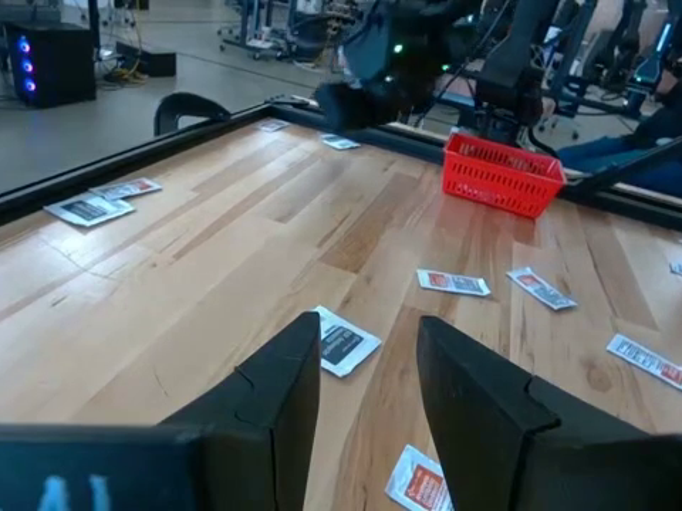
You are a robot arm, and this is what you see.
For the spot at pixel (x=34, y=297) and the spot at pixel (x=442, y=413), whose distance to the camera is larger?
spot at pixel (x=34, y=297)
Can you tell how far the spot at pixel (x=314, y=161) is from the camera in millimetres?
634
Depth to the spot at pixel (x=120, y=334), please. [millimetres]
297
Estimate the distance that separates the spot at pixel (x=34, y=375) and the spot at pixel (x=442, y=413). [millimetres]
260
Tell me the distance between the camera and the spot at pixel (x=34, y=375). [millimetres]
258
The spot at pixel (x=382, y=439) closer than the spot at pixel (x=529, y=77)?
Yes.
How far off is the spot at pixel (x=382, y=439) from the spot at pixel (x=529, y=77) in millimetres?
542
